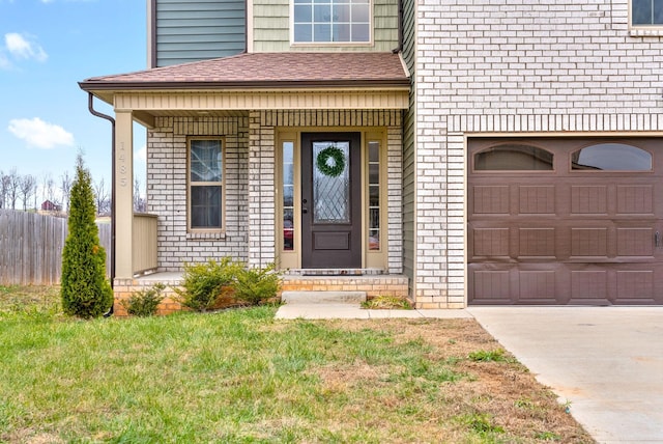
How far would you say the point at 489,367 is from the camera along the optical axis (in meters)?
5.20

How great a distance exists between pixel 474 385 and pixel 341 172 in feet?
19.2

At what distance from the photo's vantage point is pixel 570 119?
330 inches

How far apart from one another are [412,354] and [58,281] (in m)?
11.0

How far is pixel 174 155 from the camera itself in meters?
10.4

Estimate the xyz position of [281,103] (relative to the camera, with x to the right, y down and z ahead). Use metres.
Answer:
(-0.73, -1.71, 8.89)

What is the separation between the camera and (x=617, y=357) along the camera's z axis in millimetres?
5637

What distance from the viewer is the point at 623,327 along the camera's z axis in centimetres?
712

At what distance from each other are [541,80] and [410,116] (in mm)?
1844

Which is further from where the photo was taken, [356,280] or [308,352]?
[356,280]

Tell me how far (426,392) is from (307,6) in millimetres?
7726

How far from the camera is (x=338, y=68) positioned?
363 inches

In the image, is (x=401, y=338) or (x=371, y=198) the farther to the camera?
(x=371, y=198)

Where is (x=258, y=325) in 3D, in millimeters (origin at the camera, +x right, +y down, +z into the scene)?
(-835, 1178, 7043)

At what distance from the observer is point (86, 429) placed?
3.69 m

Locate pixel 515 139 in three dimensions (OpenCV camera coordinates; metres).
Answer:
(2.54, -1.14, 8.52)

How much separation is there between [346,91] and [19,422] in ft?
20.7

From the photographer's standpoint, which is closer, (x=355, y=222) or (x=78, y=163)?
(x=78, y=163)

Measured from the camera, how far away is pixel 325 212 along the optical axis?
396 inches

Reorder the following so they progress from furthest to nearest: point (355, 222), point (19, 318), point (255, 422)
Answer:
point (355, 222) → point (19, 318) → point (255, 422)

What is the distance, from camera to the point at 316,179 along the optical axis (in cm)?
1005

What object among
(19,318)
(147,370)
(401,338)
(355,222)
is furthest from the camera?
(355,222)

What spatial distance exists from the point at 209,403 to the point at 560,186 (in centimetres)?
619
